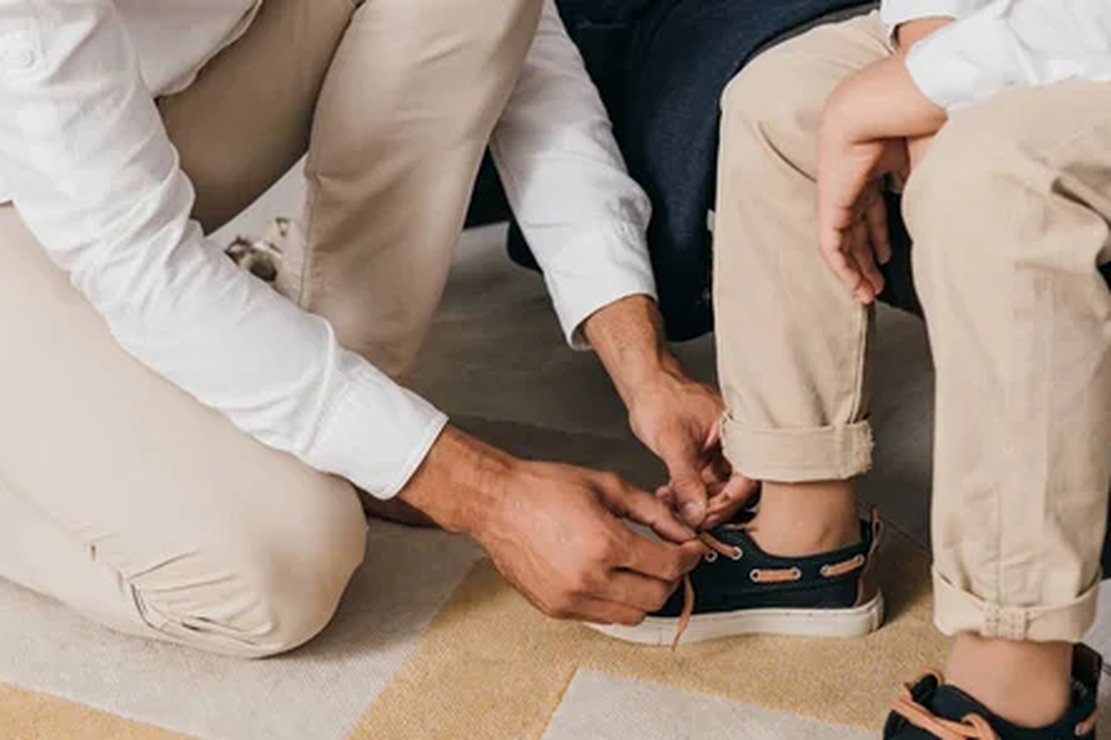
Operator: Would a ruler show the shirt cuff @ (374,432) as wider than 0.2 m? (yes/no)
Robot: No.
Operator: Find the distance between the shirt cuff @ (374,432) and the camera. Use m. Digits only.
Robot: 1.47
